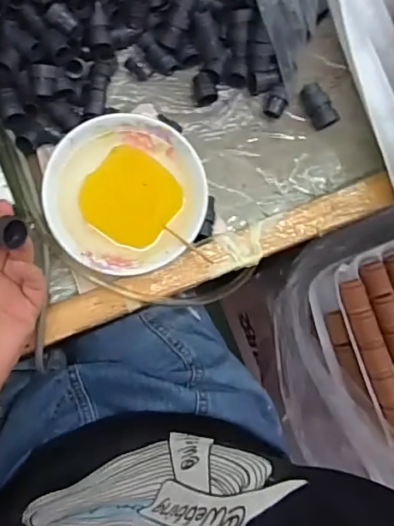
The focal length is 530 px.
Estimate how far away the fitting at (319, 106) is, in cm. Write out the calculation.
Edges: (305, 84), (328, 126)
True size ≈ 4.3 cm
Size in pixels = √((328 − 305)² + (126 − 84)²) = 48 px
Distance = focal length × true size / size in pixels = 530 × 4.3 / 48 = 47.5 cm
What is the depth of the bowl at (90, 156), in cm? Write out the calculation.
Edges: (41, 194), (208, 194)
True size ≈ 14.3 cm
Size in pixels = 208 − 41 = 167 px
Distance = focal length × true size / size in pixels = 530 × 14.3 / 167 = 45.4 cm
